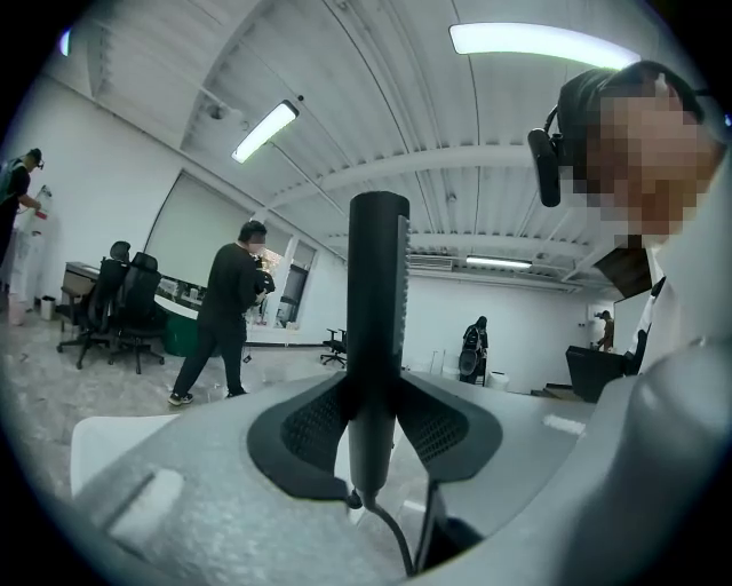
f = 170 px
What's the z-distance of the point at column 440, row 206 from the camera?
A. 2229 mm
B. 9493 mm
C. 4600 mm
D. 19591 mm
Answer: A
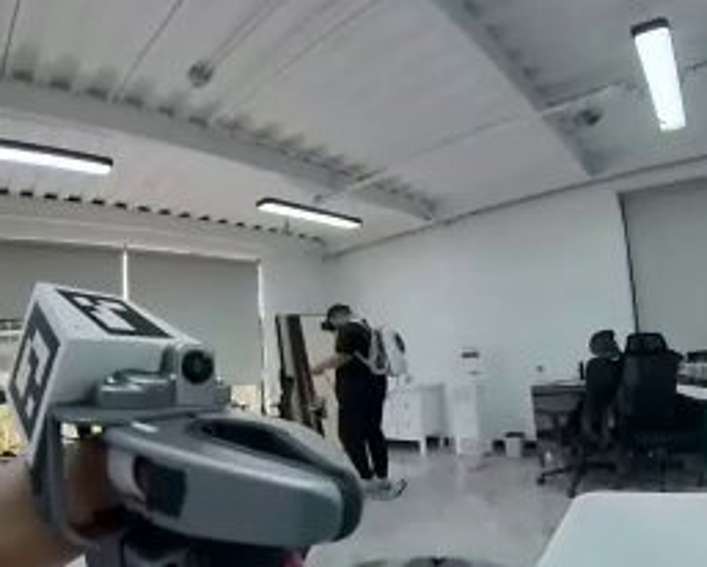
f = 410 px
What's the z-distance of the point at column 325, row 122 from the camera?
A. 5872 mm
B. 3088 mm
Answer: B
